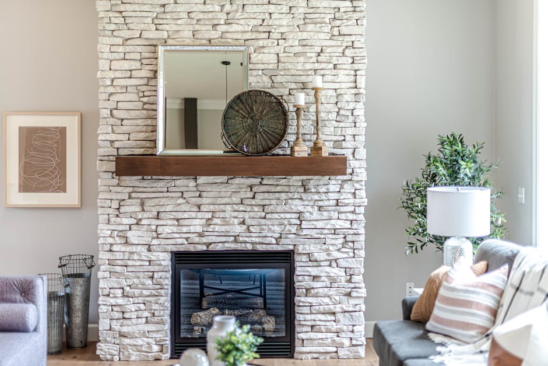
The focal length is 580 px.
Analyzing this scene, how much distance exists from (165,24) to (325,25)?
105 cm

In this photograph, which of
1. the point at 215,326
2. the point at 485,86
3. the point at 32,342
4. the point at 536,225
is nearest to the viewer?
the point at 215,326

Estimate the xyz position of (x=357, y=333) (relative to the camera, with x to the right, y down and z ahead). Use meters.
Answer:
(0.56, 1.00, 3.88)

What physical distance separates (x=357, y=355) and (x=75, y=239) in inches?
85.9

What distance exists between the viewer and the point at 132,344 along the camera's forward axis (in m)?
3.83

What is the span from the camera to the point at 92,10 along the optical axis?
4.21 meters

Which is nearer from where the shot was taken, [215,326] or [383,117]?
[215,326]

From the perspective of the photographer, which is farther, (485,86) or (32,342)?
(485,86)

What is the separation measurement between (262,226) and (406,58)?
1677 millimetres

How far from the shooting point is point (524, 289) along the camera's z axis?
2592 millimetres

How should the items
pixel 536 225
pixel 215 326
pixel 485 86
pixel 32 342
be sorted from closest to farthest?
pixel 215 326
pixel 32 342
pixel 536 225
pixel 485 86

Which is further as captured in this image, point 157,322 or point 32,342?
point 157,322

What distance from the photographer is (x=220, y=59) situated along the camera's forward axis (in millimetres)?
3791

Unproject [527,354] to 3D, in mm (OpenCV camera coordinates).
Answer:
(892, 600, 2037)

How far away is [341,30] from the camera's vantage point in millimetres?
3822

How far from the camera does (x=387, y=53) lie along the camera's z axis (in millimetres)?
4297

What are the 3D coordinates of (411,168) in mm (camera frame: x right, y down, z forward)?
(1025, -108, 4312)

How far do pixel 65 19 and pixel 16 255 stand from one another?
1.75 m

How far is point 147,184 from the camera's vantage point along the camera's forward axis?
12.5ft

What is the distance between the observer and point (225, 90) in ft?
12.4

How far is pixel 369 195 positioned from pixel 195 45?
1.66 metres

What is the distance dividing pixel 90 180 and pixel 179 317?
122 centimetres

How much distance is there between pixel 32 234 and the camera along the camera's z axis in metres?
4.25
